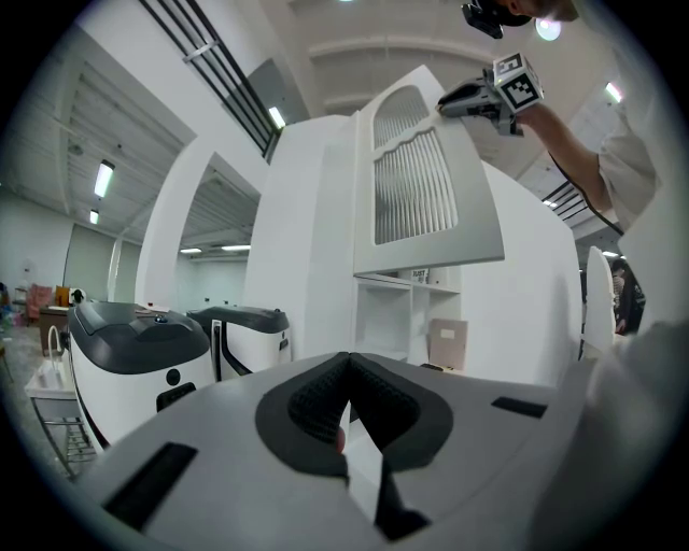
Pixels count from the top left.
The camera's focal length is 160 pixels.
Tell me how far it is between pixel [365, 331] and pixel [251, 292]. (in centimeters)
Straight line: 132.7 cm.
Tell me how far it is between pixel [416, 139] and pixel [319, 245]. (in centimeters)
Straight line: 41.4 cm.
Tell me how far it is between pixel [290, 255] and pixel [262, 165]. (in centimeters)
Straight line: 127.1 cm.
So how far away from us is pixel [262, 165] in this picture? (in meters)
It's about 1.642 m away.
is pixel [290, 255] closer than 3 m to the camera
yes
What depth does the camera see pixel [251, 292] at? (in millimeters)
Roughly 1505 mm from the viewpoint.
